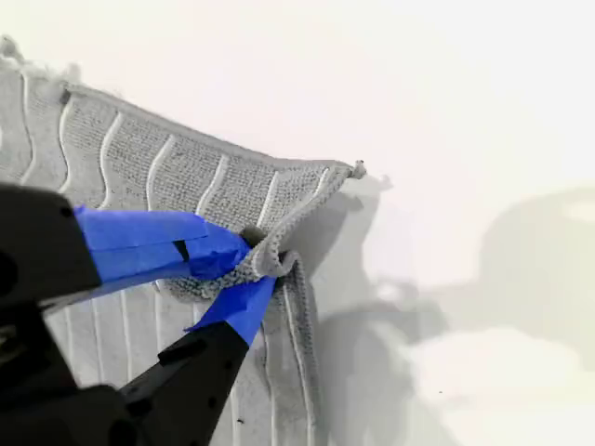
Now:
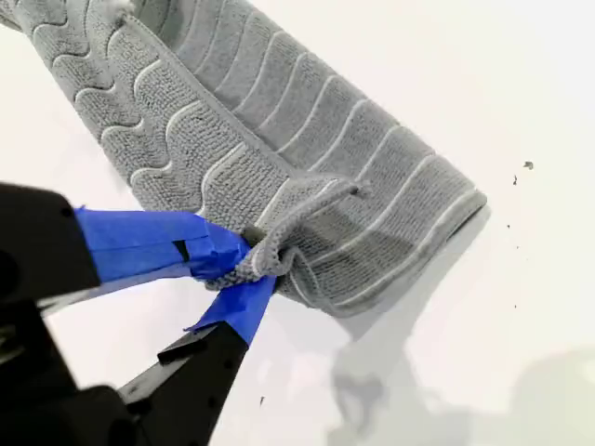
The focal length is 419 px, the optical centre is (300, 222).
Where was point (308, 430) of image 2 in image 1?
out of view
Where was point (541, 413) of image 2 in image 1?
out of view
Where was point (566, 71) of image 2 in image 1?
out of view
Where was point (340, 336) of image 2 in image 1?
out of view
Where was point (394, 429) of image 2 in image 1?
out of view
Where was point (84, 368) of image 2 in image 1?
out of view
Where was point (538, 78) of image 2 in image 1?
out of view
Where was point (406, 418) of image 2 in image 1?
out of view
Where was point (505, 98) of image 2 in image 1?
out of view
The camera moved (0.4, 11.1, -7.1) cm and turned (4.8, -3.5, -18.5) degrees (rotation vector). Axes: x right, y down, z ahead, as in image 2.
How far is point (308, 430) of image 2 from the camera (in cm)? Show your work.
Match in image 1: out of view, so can't triangulate
Depth ≈ 19.5 cm
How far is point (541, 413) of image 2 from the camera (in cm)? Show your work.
Match in image 1: out of view, so can't triangulate
Depth ≈ 15.7 cm
